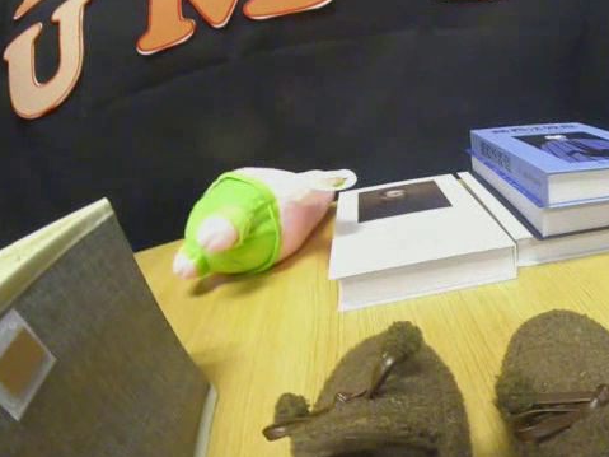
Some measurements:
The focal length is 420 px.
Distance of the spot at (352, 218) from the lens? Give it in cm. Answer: 47.6 cm
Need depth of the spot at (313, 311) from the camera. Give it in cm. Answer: 36.9 cm
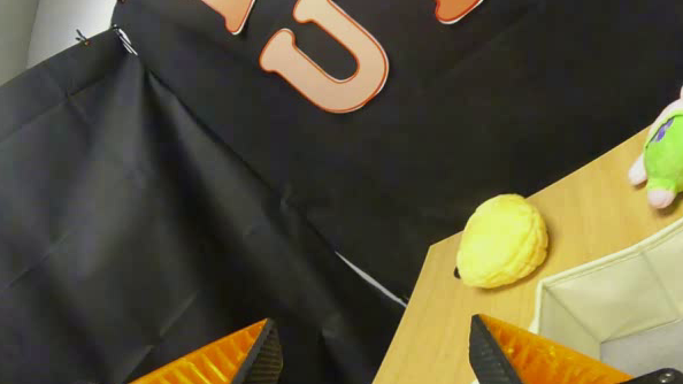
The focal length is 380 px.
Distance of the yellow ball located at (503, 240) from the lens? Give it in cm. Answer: 53.1 cm
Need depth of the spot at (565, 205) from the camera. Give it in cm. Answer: 58.5 cm
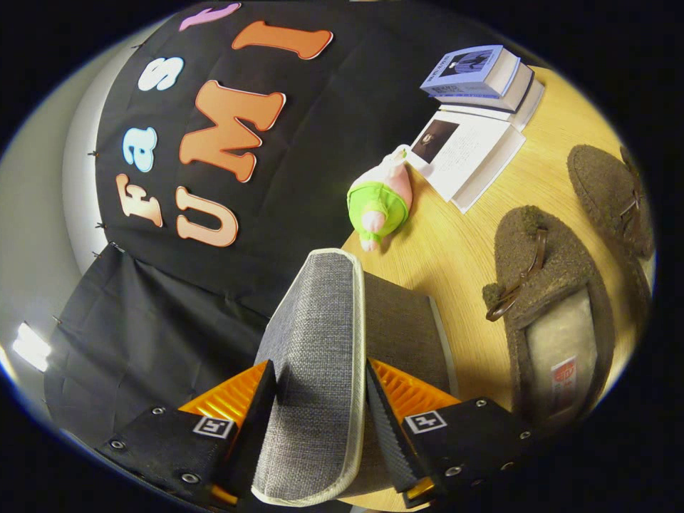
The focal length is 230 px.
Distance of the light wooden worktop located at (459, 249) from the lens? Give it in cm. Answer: 27.9 cm
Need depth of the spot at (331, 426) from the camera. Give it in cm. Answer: 9.0 cm
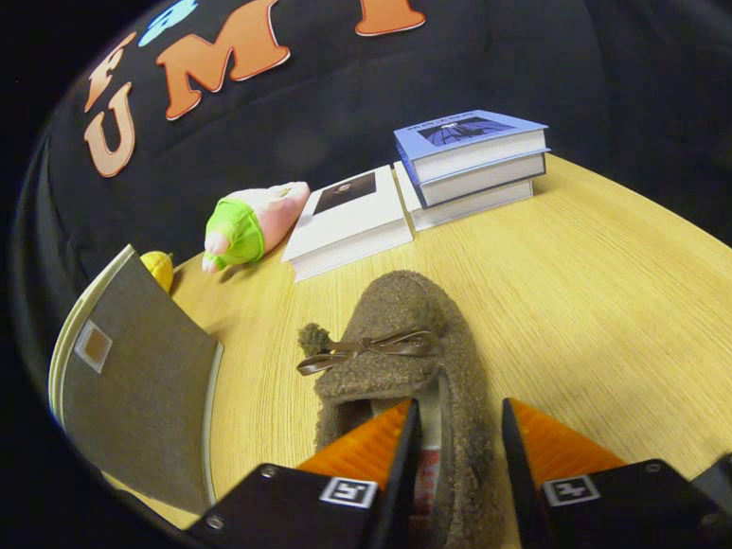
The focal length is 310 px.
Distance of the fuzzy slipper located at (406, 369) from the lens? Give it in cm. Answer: 13.9 cm
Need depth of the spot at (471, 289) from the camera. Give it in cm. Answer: 26.1 cm
